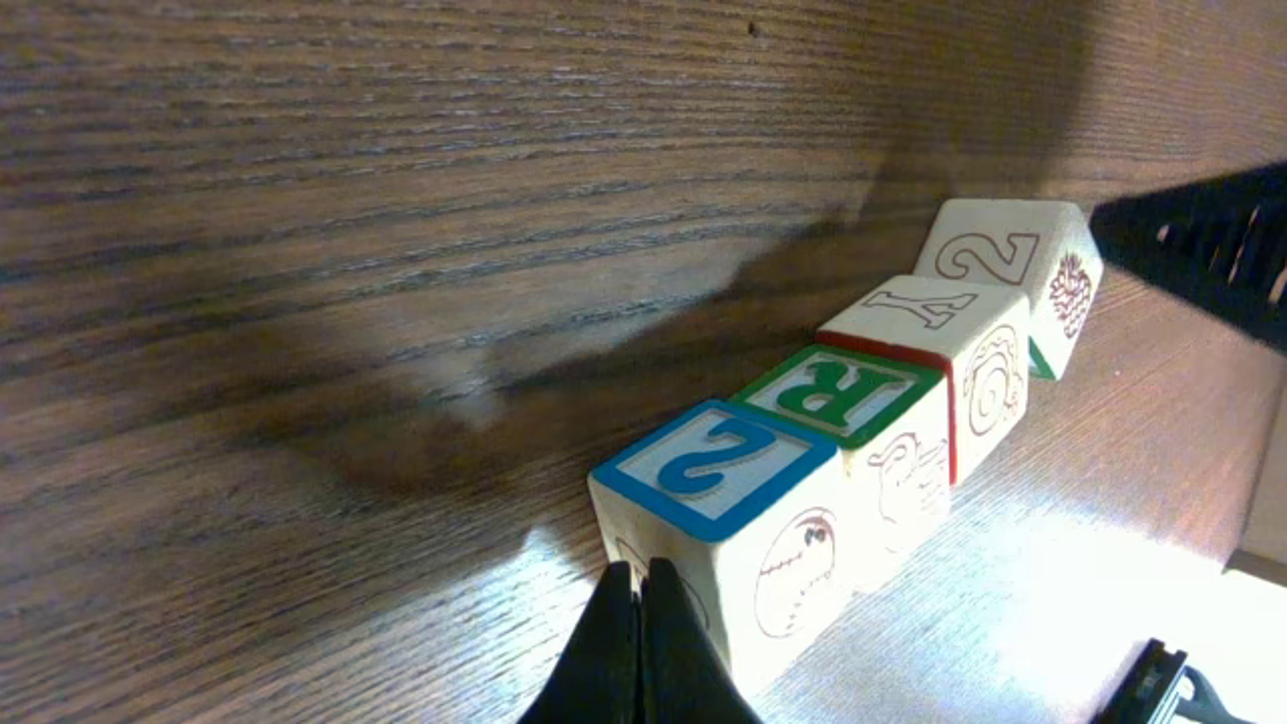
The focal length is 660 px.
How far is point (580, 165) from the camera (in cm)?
9.5
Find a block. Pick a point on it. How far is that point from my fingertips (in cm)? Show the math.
Where the fingertips would meet: pixel (638, 594), depth ≈ 9.5 cm
Block: pixel (1002, 242), depth ≈ 14.5 cm
Forward = object depth - fingertip depth = 14.5 - 9.5 = 5.0 cm
Right of the fingertips ≈ 8.1 cm
Down from the fingertips ≈ -6.1 cm
Total distance = sqrt(forward^2 + right^2 + down^2) = sqrt(5.0^2 + 8.1^2 + (-6.1)^2) = 11.3 cm
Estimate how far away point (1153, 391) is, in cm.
32.2
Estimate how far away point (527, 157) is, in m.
0.090
